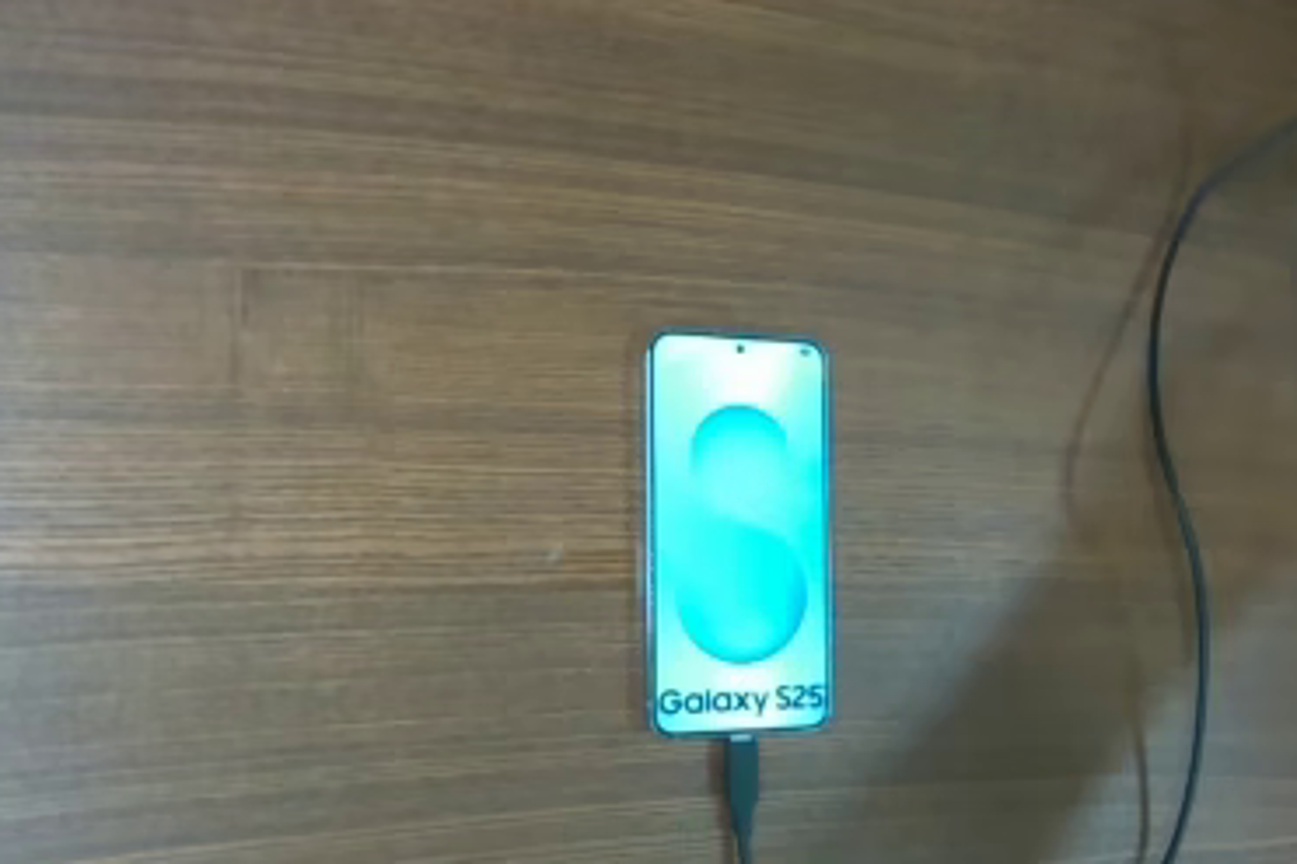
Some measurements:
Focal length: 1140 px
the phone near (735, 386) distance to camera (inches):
16.5
